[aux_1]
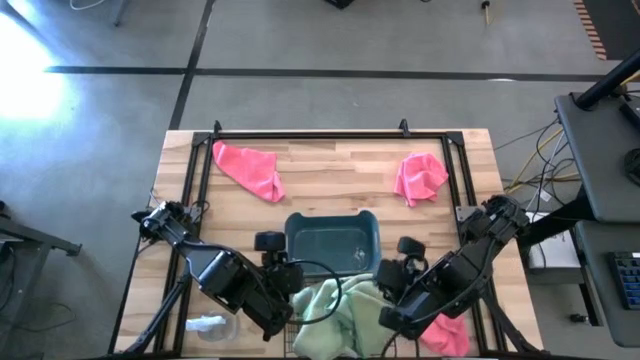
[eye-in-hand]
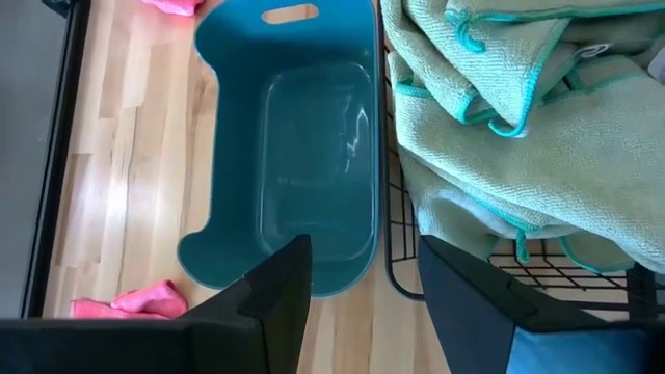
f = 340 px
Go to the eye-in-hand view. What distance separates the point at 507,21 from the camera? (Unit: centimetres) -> 19.1
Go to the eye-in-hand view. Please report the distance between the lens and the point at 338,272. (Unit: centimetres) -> 33.0
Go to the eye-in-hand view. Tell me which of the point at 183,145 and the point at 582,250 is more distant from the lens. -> point at 183,145
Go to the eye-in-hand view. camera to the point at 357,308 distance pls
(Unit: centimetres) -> 36.4
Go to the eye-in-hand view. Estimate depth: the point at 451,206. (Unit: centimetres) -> 27.1
